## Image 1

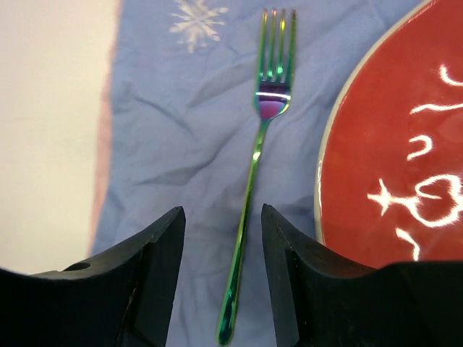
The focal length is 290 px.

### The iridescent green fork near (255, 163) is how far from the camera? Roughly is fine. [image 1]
177 millimeters.

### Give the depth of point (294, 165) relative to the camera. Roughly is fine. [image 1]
170 millimeters.

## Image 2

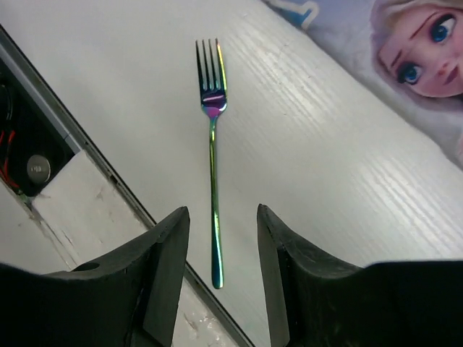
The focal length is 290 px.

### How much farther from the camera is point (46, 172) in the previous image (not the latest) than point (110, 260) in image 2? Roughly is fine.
162 millimeters.

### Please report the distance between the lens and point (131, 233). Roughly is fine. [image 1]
209 millimeters.

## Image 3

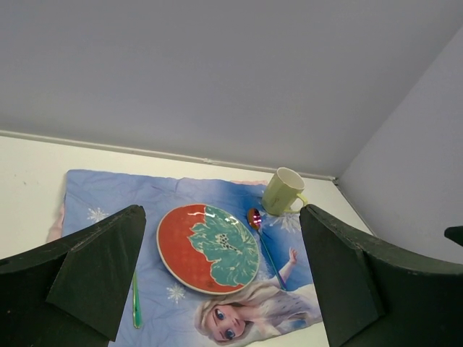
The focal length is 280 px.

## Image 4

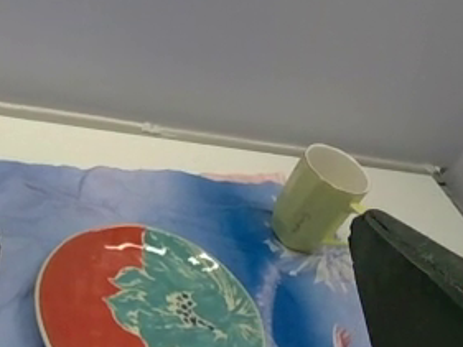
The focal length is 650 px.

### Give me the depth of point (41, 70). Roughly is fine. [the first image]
248 millimeters.

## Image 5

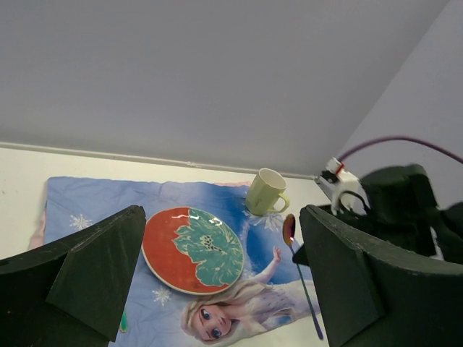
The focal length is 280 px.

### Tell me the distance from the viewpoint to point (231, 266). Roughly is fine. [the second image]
253 millimeters.

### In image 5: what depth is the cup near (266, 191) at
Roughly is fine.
711 millimeters.

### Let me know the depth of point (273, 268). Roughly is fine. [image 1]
111 millimeters.

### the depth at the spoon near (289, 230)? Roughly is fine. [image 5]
510 millimeters.

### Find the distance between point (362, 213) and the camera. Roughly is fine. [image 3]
992 millimeters.

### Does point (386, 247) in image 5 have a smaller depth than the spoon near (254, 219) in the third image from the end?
Yes.

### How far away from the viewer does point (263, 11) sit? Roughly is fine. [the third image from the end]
610 millimeters.

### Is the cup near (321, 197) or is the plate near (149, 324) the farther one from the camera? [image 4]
The cup.

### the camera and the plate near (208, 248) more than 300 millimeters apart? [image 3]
Yes.

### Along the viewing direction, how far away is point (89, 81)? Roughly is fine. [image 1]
228 millimeters.

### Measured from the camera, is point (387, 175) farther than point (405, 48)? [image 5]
No.

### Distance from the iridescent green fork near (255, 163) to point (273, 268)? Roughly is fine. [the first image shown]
79 millimeters.

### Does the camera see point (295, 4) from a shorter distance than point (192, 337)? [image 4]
No.

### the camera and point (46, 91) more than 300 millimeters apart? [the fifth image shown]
Yes.

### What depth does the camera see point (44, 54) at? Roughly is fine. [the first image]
247 millimeters.

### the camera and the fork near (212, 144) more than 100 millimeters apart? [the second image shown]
Yes.

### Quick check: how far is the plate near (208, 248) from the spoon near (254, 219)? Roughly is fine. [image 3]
157 millimeters.

